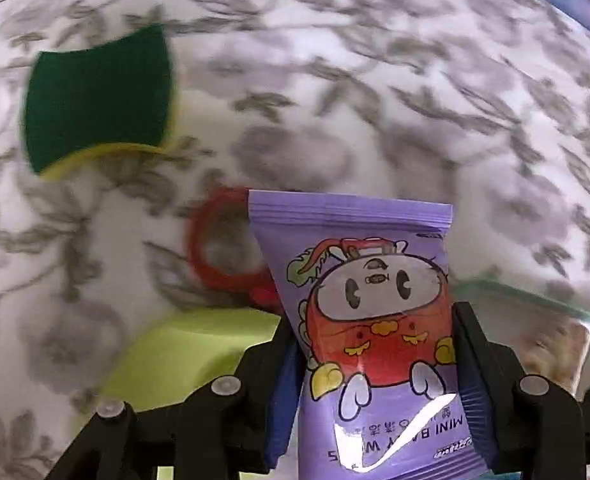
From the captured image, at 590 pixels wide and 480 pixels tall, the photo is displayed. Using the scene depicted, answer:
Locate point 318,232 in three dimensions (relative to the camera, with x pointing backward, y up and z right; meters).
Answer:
(-0.108, 0.002, 0.006)

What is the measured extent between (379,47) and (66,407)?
0.300m

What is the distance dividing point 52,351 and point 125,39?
0.584 ft

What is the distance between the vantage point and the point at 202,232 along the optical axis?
210 mm

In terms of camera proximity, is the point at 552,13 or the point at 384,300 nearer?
the point at 384,300

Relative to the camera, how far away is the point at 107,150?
0.203 meters

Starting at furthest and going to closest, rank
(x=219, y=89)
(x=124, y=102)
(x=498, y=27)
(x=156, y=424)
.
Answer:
(x=498, y=27), (x=219, y=89), (x=124, y=102), (x=156, y=424)

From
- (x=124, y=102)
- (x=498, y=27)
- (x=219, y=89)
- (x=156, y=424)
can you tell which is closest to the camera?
(x=156, y=424)

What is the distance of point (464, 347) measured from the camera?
9.0cm

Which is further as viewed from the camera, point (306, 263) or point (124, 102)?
point (124, 102)

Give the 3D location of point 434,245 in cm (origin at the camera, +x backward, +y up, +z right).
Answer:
(-10.6, -0.2, 3.9)

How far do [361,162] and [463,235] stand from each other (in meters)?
0.077

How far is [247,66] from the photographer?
0.235 m

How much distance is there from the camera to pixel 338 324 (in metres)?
0.098

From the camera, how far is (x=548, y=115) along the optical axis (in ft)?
0.818

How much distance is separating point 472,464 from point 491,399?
41 millimetres

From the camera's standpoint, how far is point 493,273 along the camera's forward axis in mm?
219

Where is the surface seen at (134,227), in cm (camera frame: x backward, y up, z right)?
(-20.8, 0.5, -9.1)

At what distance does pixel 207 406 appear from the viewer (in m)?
0.076

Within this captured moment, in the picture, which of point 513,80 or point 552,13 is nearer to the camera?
point 513,80

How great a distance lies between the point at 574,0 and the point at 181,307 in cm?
44.7

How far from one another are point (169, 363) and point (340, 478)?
10.2 cm

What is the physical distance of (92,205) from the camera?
0.209 metres
